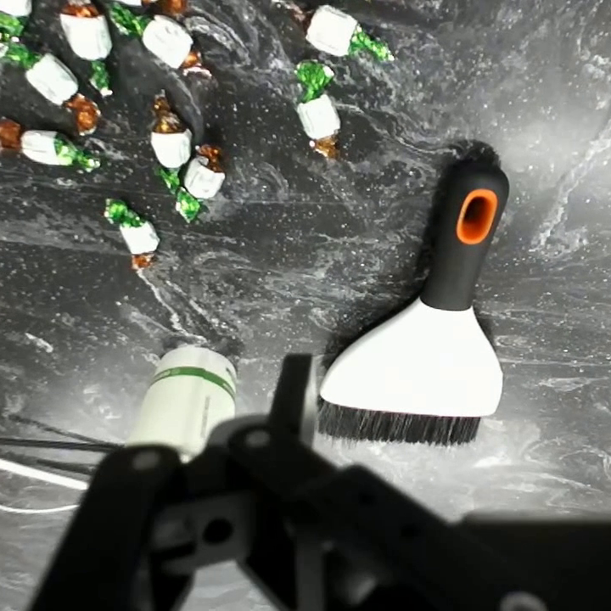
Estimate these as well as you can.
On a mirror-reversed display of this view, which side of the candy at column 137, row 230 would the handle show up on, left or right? left
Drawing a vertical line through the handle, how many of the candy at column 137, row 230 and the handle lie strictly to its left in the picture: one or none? one
